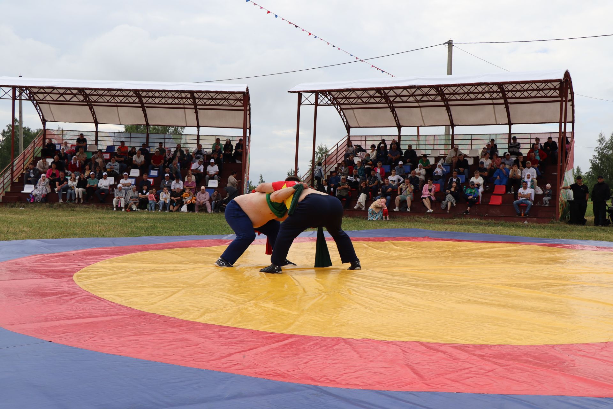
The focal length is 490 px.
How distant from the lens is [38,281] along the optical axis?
436cm

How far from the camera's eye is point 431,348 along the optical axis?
266 centimetres

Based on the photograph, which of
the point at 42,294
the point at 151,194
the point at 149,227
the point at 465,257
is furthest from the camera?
the point at 151,194

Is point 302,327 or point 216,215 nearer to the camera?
point 302,327

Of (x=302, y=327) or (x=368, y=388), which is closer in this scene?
(x=368, y=388)

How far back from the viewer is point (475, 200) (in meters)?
14.7

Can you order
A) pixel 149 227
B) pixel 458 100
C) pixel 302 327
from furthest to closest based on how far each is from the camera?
1. pixel 458 100
2. pixel 149 227
3. pixel 302 327

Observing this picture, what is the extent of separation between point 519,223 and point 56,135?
1896cm

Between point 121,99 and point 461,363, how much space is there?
70.4 feet

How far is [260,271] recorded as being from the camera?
4.88 metres

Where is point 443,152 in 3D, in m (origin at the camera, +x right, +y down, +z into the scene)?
(5.70, -2.14, 20.31)

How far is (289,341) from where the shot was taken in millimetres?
2764

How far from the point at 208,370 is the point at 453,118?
1985 cm

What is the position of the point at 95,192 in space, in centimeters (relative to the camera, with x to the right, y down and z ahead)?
(-721, -42, 1669)

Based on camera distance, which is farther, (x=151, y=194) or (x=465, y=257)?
(x=151, y=194)

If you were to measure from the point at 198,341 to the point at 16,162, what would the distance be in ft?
65.6

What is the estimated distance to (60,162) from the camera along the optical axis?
18109 mm

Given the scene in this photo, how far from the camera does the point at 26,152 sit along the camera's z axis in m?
19.7

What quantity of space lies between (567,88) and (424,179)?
5018mm

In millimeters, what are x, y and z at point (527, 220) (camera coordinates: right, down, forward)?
(6277, 457, 13859)

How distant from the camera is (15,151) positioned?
61094 millimetres

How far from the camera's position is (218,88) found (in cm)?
1709

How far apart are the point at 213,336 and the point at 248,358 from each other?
1.50ft
